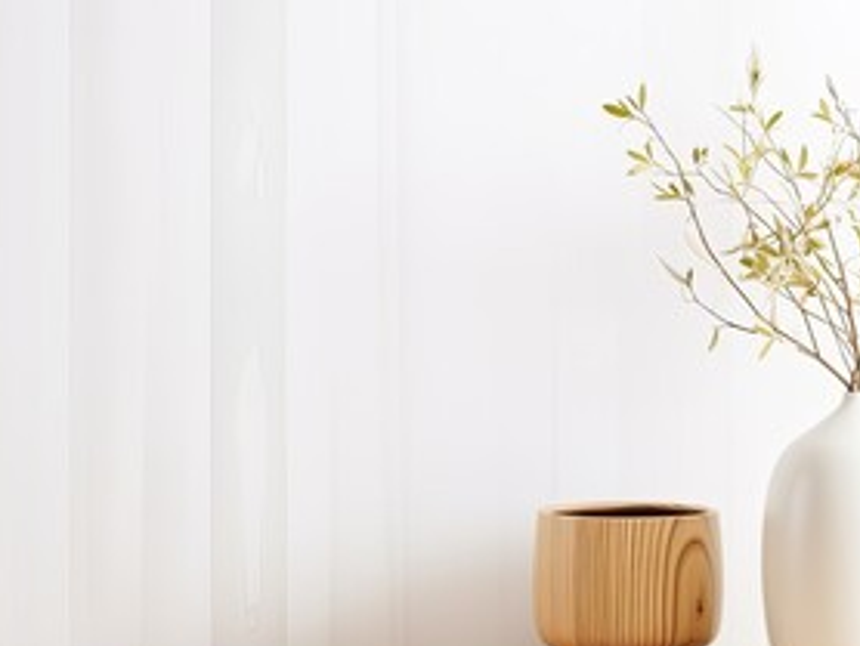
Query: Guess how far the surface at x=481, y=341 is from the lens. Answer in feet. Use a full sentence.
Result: The estimated depth of the surface at x=481, y=341 from the camera is 6.3ft.
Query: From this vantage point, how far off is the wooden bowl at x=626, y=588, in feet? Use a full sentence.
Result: The depth of the wooden bowl at x=626, y=588 is 5.9ft.
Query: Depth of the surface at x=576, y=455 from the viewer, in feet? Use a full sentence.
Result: From the lens, the surface at x=576, y=455 is about 6.3ft away.
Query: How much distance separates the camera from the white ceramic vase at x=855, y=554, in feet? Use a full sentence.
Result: The distance between the lens and the white ceramic vase at x=855, y=554 is 5.8ft.
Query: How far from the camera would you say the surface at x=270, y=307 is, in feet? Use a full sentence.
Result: The depth at the surface at x=270, y=307 is 6.3ft.
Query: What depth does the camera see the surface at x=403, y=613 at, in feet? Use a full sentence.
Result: The image puts the surface at x=403, y=613 at a depth of 6.3ft.
